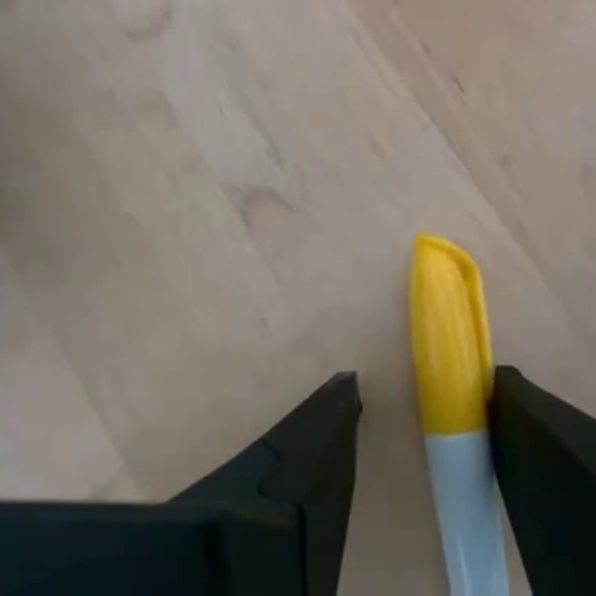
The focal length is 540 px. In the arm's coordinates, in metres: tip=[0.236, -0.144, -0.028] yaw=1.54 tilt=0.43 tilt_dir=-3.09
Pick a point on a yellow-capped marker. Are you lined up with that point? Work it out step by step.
Yellow-capped marker: pixel (449, 358)
Going straight down, the gripper lands at: (417, 391)
Error right in the picture ≈ 0.005 m
Error up in the picture ≈ 0.007 m
Picture right, in the arm's axes = (cos(yaw), sin(yaw)) = (cos(1.54), sin(1.54)) = (0.031, 1.000)
Picture up, in the arm's axes = (-sin(yaw), cos(yaw)) = (-1.000, 0.031)
Move = error right × picture right + error up × picture up = 0.005 × (0.031, 1.000) + 0.007 × (-1.000, 0.031) = (-0.007, 0.005) m
New position = tip + move = (0.236, -0.144) + (-0.007, 0.005) = (0.229, -0.139) m
Length of the move = √((-0.007)² + 0.005²) = 0.009 m
Lined up (within 0.02 m)? 0.009 < 0.02, so yes
